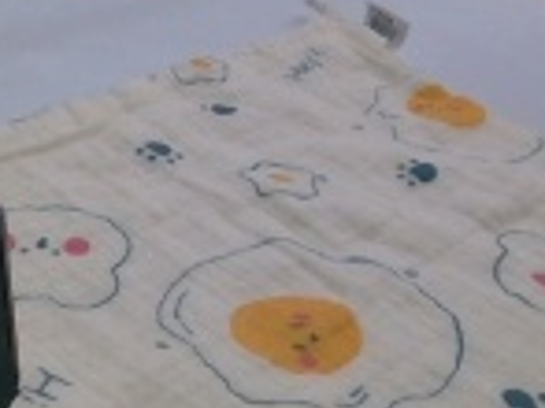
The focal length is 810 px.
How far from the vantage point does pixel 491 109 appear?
0.383 meters

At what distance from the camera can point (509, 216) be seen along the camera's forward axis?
30.7cm

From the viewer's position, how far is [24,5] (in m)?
0.409

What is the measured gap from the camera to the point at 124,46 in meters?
0.387

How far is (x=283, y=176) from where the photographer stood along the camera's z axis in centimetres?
30.9

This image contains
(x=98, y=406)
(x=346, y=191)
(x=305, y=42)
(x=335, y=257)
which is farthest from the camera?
(x=305, y=42)

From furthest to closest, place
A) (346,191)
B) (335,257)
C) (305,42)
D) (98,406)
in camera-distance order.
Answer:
1. (305,42)
2. (346,191)
3. (335,257)
4. (98,406)

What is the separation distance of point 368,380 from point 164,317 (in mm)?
61

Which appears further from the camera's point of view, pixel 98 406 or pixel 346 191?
pixel 346 191

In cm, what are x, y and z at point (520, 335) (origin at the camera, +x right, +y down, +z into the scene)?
(7.6, 4.1, 25.1)

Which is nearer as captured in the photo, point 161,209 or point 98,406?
point 98,406

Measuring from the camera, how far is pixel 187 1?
44.3 cm

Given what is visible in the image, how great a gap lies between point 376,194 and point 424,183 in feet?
0.078

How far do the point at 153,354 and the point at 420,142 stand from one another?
170 millimetres

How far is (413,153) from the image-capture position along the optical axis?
1.109ft

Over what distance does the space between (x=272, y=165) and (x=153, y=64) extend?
9.4 centimetres

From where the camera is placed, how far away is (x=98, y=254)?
254 mm

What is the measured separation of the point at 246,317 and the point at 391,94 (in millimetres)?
178

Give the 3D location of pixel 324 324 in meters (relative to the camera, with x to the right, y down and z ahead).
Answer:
(0.015, 0.036, 0.242)

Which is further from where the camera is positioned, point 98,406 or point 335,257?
point 335,257

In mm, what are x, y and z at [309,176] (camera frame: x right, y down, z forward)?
(14, -11, 312)

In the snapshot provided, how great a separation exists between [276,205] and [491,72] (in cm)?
18.5

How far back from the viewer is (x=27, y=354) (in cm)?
21.5
